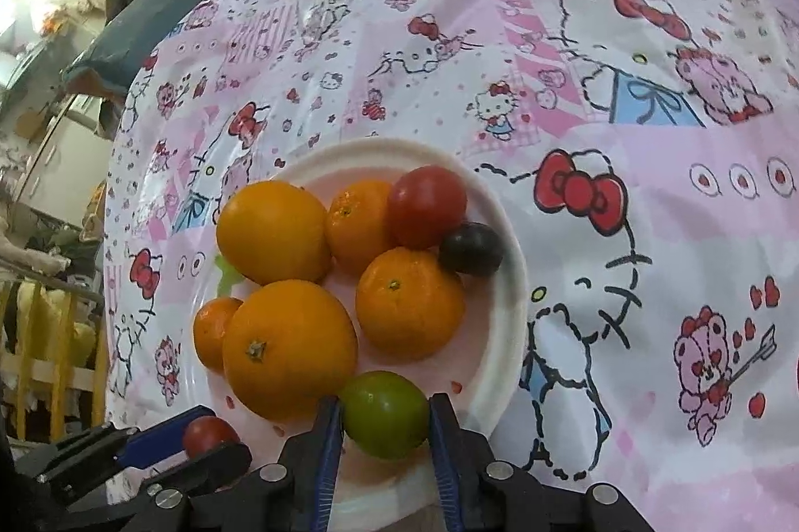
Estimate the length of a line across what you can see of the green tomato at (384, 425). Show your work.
Real size ≈ 3.0 cm
Edge pixels: (384, 370), (384, 460)
Size in the image = 460 - 370 = 90 px
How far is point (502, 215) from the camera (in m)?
0.12
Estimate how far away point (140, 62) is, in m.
0.31
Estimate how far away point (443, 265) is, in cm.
12.8
